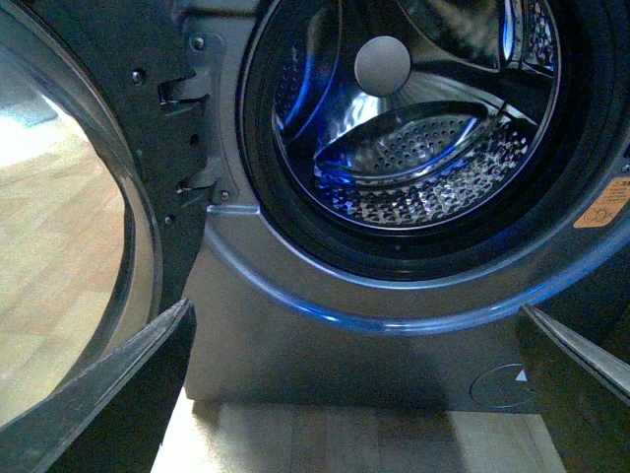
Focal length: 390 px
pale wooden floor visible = true
